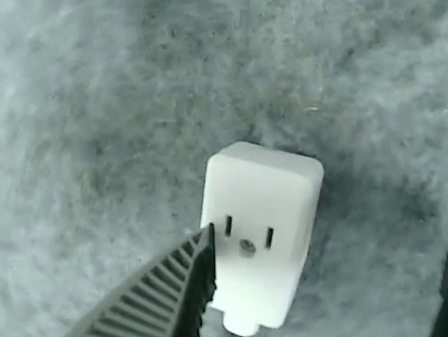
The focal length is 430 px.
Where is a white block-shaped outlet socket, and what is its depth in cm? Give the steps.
Location: (261, 235)
Edges: (234, 333), (269, 149)
Apparent size = √((269 − 234)² + (333 − 149)²) = 187 px
Actual size ≈ 6.0 cm
Depth = focal length × actual size ÷ apparent size = 430 × 6.0 ÷ 187 = 13.8 cm
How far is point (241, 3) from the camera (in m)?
0.130
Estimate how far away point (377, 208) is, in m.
0.136
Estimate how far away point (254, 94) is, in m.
0.136
